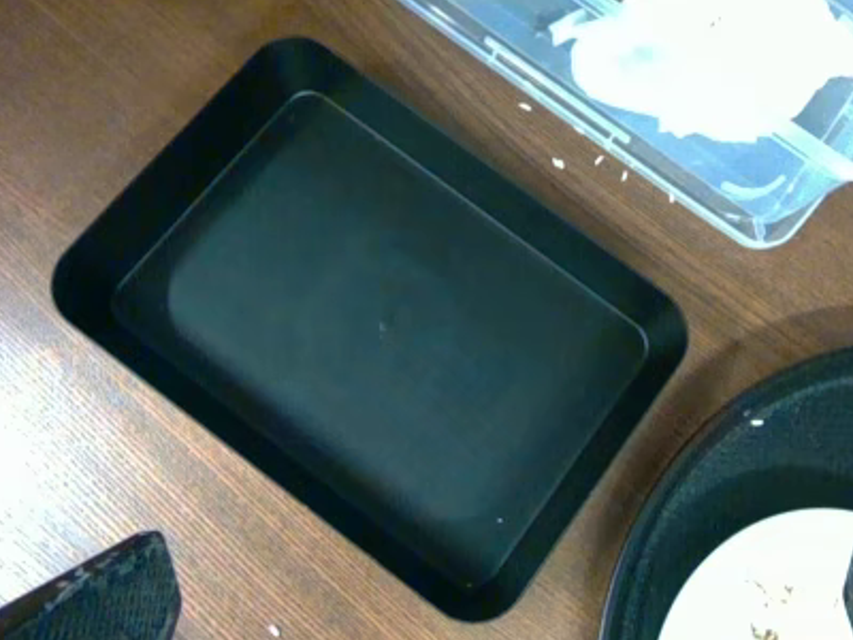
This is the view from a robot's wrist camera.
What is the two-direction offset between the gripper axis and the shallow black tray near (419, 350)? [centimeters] left by 5.3 cm, down by 10.7 cm
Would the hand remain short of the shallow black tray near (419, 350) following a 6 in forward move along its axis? yes
